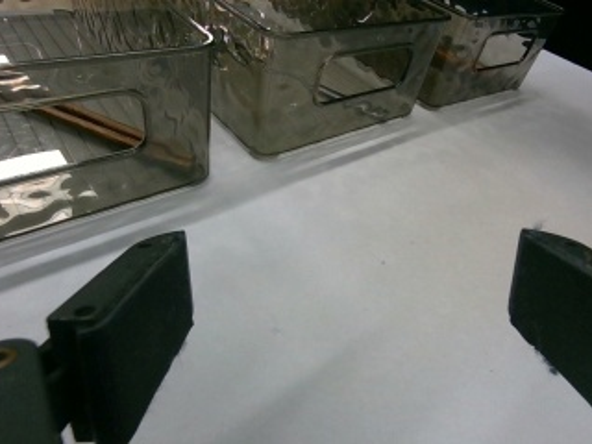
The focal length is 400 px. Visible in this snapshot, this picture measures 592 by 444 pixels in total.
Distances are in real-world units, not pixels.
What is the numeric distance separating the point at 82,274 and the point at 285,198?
0.105 m

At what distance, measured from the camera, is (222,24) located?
0.730ft

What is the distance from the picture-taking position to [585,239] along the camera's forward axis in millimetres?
239

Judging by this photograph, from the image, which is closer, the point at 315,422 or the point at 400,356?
the point at 315,422

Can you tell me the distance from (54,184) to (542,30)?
39.7 centimetres

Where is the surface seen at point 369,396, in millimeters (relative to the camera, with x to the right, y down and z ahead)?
(28, 66, 151)

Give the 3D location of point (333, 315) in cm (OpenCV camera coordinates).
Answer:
(1.7, 4.1, 17.5)

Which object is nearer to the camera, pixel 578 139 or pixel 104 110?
pixel 104 110

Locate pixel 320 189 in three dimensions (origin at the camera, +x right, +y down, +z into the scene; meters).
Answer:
(0.015, -0.019, 0.237)

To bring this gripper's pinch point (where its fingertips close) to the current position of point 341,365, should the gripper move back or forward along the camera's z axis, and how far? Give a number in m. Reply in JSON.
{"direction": "forward", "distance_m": 0.046}

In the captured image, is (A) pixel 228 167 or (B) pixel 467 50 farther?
(B) pixel 467 50

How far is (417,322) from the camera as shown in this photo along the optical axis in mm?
178

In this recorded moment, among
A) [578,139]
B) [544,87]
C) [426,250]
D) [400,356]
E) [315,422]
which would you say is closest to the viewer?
[315,422]

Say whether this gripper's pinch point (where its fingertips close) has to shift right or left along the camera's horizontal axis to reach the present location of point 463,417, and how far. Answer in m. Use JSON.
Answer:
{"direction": "right", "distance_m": 0.048}

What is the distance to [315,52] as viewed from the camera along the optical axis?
0.213m

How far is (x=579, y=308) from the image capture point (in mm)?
72

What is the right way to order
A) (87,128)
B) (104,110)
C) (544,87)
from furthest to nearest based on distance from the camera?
(544,87)
(104,110)
(87,128)

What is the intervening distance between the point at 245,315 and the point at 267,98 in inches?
4.61

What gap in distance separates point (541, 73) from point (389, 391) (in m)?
0.453

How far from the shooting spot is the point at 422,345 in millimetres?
170

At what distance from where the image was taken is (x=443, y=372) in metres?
0.161

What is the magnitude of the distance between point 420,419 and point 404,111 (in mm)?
229

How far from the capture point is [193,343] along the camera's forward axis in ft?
0.515

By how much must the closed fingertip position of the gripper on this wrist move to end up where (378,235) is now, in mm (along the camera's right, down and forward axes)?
(28, 0, 102)

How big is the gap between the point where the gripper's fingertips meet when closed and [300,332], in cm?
6.8

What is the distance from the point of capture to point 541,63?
47.3 centimetres

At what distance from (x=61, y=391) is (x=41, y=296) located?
11.7 centimetres
